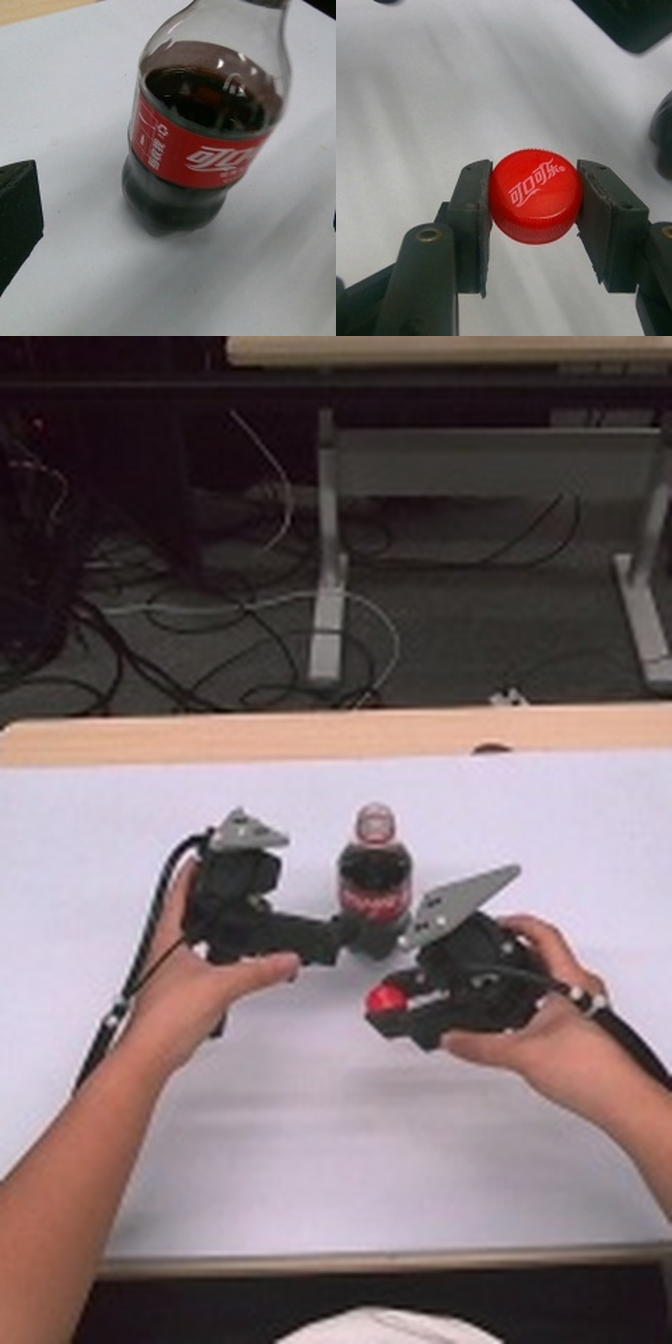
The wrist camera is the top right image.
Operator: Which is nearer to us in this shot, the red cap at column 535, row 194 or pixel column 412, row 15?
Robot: The red cap at column 535, row 194.
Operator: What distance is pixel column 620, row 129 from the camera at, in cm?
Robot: Approximately 19.5 cm.
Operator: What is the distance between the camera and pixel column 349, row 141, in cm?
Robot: Approximately 20.1 cm.
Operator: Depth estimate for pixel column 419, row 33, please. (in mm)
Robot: Approximately 241 mm.
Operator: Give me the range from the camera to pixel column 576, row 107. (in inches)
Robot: Approximately 8.0 in.
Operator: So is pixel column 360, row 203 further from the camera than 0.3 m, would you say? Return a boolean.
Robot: False
